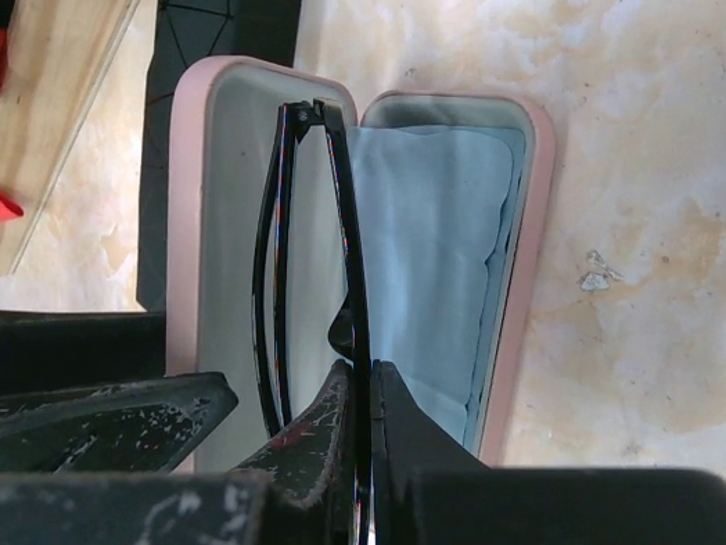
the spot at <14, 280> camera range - 541 mm.
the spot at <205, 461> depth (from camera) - 161 mm.
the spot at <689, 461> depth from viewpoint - 141 mm.
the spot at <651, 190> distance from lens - 143 mm.
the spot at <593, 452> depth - 159 mm.
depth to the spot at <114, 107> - 356 mm.
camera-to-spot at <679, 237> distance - 139 mm.
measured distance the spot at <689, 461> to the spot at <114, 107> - 363 mm.
